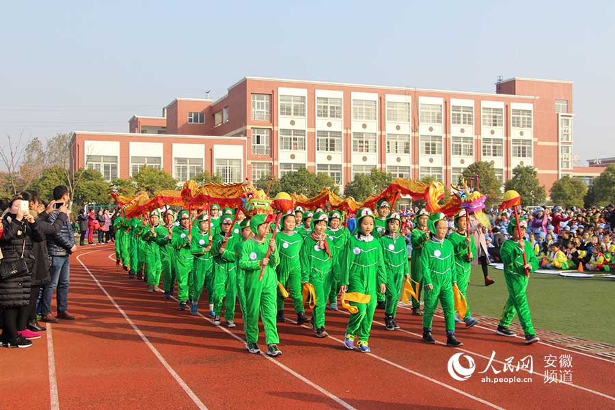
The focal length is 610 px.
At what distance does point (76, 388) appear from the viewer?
589cm

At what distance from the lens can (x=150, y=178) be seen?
1602 inches

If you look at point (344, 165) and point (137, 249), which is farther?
point (344, 165)

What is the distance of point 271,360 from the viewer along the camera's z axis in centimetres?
696

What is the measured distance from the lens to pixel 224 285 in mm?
9633

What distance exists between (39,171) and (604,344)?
4806 centimetres

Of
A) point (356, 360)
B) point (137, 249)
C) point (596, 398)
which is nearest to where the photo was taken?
point (596, 398)

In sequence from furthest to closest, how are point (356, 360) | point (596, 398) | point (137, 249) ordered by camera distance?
point (137, 249)
point (356, 360)
point (596, 398)

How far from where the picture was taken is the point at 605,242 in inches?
627

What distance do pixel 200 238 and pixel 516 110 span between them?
54596 mm

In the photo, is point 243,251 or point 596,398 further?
point 243,251

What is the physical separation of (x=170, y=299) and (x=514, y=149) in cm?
5281

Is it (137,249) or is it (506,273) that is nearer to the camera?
(506,273)

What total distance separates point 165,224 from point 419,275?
5293mm

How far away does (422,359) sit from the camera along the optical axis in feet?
23.2

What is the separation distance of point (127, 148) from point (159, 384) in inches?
1795

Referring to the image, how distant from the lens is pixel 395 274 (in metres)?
9.27

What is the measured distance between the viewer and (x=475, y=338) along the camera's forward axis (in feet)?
26.8

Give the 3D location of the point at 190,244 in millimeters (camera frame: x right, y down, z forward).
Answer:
(-2018, 693, 10516)

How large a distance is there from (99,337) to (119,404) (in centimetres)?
297

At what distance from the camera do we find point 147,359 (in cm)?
698

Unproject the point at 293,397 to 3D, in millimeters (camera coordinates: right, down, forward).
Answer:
(-130, 1781, 5621)

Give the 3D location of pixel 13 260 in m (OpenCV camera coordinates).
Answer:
(-3.63, 0.68, 7.48)
